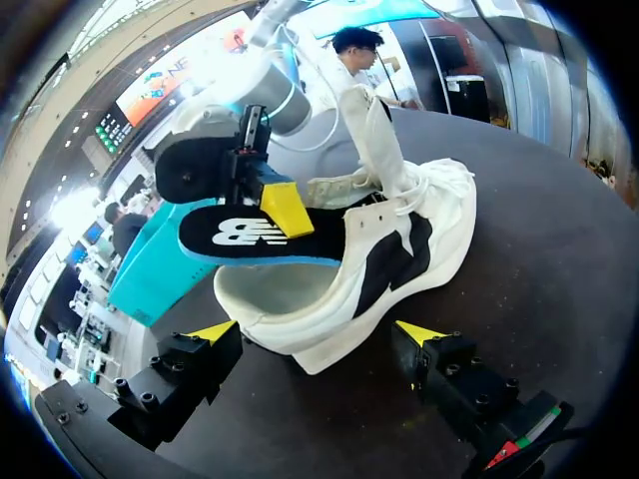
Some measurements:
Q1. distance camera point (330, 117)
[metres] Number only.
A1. 0.752

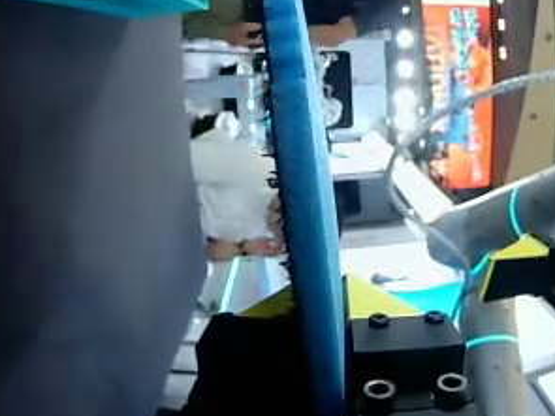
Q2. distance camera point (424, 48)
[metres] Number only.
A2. 5.780

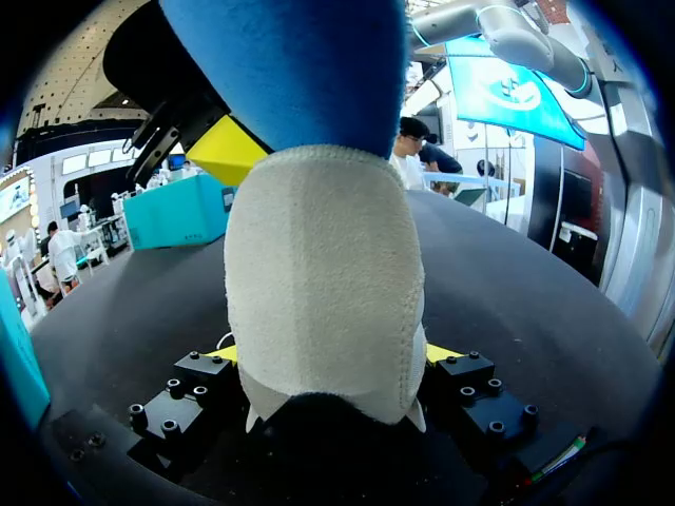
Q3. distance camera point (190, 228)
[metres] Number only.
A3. 0.384

